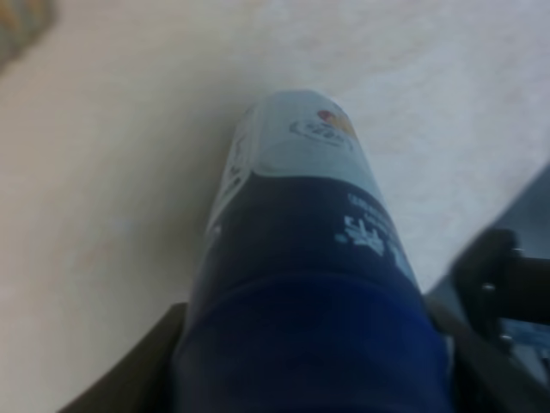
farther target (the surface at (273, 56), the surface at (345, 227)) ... the surface at (273, 56)
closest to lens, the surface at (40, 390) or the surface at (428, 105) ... the surface at (40, 390)
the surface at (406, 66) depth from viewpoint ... 51cm
